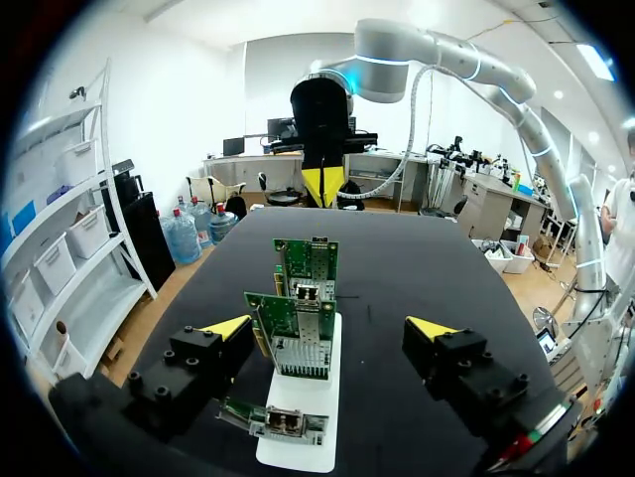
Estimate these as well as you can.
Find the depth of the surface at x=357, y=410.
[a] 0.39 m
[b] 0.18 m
b

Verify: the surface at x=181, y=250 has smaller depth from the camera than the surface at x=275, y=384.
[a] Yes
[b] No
b

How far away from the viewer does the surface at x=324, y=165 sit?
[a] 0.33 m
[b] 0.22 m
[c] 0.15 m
b

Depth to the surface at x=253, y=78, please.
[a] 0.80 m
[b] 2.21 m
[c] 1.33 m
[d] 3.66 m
b

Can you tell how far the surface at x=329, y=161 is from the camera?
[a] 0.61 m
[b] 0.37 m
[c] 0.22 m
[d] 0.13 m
c

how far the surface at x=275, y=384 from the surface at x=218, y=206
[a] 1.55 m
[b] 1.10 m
a

